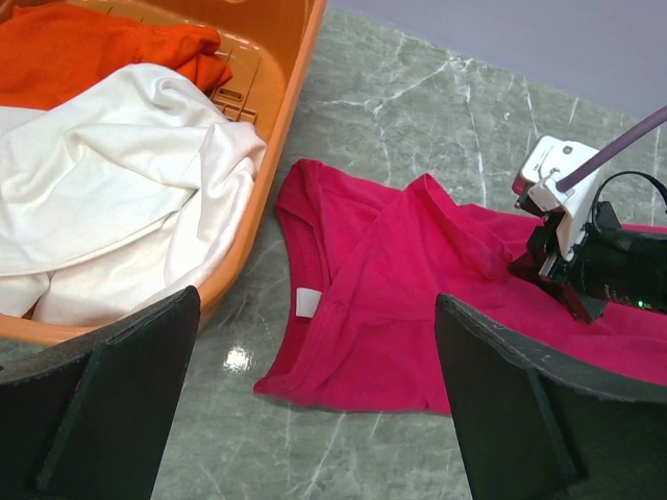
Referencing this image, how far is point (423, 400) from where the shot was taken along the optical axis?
368mm

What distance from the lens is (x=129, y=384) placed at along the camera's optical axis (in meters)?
0.100

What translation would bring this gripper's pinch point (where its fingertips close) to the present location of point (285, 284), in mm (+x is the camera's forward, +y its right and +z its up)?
(233, -38, -12)

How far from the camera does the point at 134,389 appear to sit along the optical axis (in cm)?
10.2

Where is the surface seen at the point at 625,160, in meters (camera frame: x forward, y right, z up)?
(0.580, 0.423, 0.132)

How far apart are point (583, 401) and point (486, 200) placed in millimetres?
455

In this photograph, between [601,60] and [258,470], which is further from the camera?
[601,60]

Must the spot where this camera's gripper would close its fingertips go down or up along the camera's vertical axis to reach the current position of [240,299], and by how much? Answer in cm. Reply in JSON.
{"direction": "down", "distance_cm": 2.4}

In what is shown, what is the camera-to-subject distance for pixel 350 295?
1.226ft

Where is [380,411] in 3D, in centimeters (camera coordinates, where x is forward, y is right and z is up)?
(36.1, 4.3, -14.1)

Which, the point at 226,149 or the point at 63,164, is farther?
the point at 63,164

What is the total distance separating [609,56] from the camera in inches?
21.65

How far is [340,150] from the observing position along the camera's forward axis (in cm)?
45.7

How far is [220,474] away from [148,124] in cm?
27.6

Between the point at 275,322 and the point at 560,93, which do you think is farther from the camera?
the point at 560,93

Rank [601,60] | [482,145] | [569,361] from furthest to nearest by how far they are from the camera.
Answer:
[601,60]
[482,145]
[569,361]

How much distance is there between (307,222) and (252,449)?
0.673 ft

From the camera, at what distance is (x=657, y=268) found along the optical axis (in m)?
0.265

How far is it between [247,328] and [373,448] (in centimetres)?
15.0

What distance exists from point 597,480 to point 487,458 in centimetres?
4.1

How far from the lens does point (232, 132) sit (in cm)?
27.1

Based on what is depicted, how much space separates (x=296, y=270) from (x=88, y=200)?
7.07 inches

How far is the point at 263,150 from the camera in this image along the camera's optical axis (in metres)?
0.283

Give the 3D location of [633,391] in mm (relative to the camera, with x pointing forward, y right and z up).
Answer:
(65, 49, -22)

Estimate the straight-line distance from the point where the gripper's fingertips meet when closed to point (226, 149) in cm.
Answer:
15.4

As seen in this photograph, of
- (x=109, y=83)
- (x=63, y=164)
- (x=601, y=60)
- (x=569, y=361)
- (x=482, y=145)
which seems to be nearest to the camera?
(x=569, y=361)

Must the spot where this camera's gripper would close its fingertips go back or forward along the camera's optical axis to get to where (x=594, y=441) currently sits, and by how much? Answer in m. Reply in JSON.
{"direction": "back", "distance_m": 0.091}
